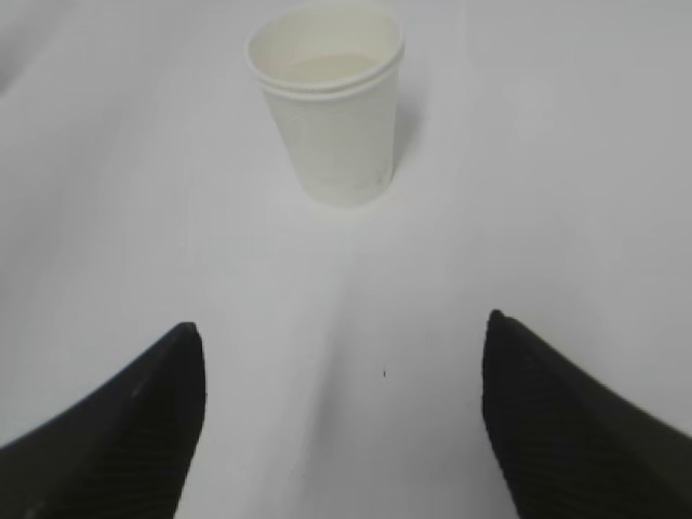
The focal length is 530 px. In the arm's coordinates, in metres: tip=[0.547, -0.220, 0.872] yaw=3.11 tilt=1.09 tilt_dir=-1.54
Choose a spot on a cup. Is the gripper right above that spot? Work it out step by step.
Cup: at (325, 60)
Spot straight below the gripper: (374, 474)
Offset right in the image ~ -0.011 m
Offset up in the image ~ 0.189 m
Image right, in the arm's axes = (cos(yaw), sin(yaw)) = (cos(3.11), sin(3.11)) = (-1.000, 0.032)
Image up, in the arm's axes = (-sin(yaw), cos(yaw)) = (-0.032, -1.000)
Move = offset right * image right + offset up * image up = -0.011 * (-1.000, 0.032) + 0.189 * (-0.032, -1.000) = (0.005, -0.189) m
Goal = tip + move = (0.547, -0.220) + (0.005, -0.189) = (0.552, -0.409) m
Length of the move = sqrt(0.005**2 + (-0.189)**2) = 0.189 m
Lined up (within 0.02 m)? 0.189 >= 0.02, so no
